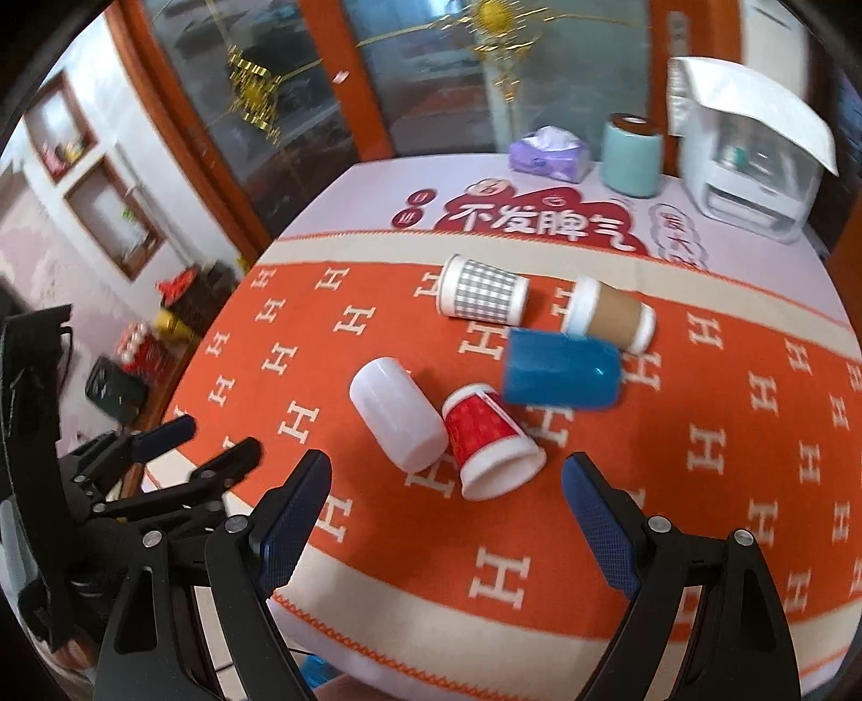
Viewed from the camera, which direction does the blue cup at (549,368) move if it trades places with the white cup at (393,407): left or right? left
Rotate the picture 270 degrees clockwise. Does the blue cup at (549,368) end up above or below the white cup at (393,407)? above
